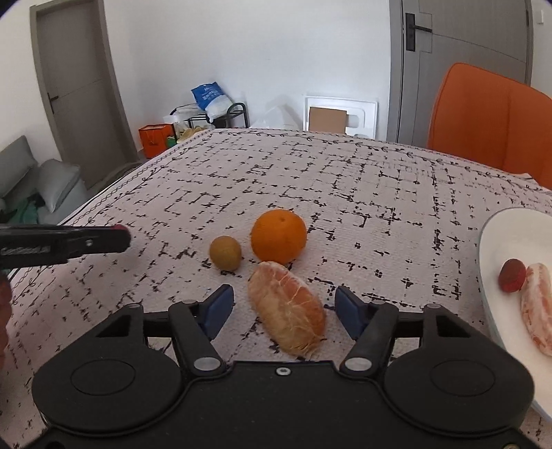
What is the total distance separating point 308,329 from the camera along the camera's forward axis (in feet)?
0.440

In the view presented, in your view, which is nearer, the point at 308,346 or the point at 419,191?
the point at 308,346

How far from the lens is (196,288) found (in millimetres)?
183

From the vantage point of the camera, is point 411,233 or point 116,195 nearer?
point 411,233

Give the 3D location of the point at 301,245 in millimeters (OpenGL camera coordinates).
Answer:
(13, -12, -181)

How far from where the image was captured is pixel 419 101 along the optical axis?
1.201m

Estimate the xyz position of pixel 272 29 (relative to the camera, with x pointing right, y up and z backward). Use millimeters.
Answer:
(-73, 1273, -1295)

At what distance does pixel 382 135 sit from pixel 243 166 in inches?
54.92

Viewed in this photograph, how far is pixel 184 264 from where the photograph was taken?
0.202 meters

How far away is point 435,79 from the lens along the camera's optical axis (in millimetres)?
1074

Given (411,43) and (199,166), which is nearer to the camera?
(199,166)

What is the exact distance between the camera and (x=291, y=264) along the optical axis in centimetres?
19.3

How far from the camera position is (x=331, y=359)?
134 millimetres

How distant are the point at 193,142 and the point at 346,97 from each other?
50.95 inches

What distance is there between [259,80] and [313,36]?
50.2 cm

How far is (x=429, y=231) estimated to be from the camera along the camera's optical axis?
7.95 inches

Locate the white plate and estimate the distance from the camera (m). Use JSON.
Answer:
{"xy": [497, 242], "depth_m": 0.149}

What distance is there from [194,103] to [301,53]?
102.3 centimetres
